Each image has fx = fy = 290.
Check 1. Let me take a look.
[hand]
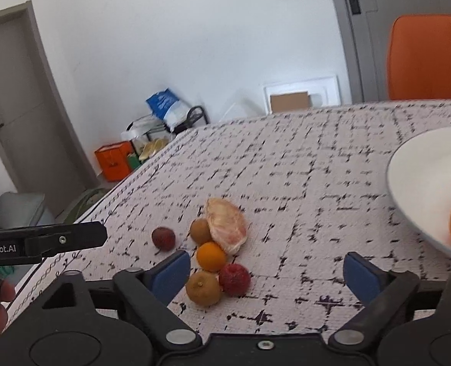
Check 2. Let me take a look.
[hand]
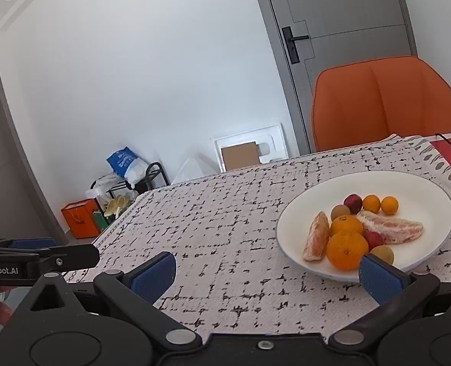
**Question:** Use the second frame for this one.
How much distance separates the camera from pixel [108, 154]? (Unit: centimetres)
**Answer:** 221.9

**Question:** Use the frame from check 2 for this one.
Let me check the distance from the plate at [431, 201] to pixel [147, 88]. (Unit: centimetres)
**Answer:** 194.9

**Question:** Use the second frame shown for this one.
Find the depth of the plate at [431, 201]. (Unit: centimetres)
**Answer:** 27.2

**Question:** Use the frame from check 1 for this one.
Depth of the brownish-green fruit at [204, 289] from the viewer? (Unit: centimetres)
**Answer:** 19.6

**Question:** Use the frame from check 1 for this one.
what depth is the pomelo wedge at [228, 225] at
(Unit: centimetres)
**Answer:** 24.3

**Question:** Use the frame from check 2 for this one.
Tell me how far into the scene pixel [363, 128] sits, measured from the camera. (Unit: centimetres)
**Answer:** 75.0

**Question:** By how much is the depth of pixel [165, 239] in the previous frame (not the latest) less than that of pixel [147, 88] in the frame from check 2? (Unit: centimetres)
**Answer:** 163.7

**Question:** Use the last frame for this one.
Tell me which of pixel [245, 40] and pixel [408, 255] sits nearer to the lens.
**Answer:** pixel [408, 255]

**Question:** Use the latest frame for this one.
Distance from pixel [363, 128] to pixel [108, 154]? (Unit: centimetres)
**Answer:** 200.5

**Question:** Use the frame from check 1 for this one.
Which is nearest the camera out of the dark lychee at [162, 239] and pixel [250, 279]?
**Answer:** pixel [250, 279]

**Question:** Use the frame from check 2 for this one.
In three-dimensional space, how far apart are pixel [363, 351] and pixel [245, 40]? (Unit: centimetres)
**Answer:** 180.7

